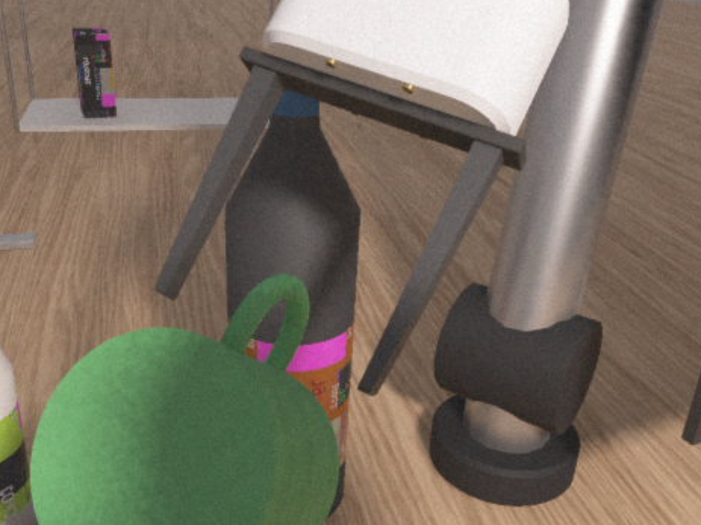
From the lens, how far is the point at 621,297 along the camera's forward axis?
36.95 inches

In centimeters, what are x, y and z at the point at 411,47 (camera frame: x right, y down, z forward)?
(2.3, -8.0, 29.0)

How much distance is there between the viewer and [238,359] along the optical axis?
25.7 centimetres

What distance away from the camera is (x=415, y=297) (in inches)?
11.24

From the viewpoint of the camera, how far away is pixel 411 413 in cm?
69.1

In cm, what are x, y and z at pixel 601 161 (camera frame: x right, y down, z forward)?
(17.1, -6.9, 52.9)

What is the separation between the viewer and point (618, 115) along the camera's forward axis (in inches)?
20.59

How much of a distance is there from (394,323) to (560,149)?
292mm

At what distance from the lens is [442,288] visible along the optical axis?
3.072 ft

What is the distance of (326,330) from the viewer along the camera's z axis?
1.614ft

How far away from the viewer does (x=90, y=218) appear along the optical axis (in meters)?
1.087

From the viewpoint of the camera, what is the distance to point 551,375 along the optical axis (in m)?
0.536

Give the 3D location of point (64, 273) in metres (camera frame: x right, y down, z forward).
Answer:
(-0.348, 0.013, 0.921)
